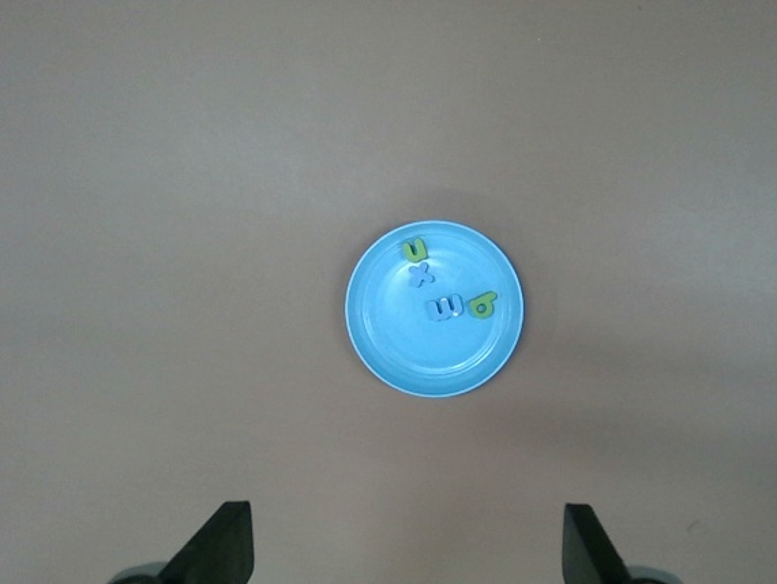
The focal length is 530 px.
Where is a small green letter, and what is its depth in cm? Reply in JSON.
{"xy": [480, 306], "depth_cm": 60.6}
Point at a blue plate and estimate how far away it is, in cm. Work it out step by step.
Pixel: (434, 300)
Edges: (345, 309), (522, 309)
Apparent size = 522 − 345 = 177 px
Real size ≈ 20.0 cm
Depth = focal length × real size ÷ apparent size = 530 × 20.0 ÷ 177 = 59.9 cm
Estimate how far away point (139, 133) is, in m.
0.593
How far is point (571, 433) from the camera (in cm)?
63.9
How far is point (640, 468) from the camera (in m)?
0.644
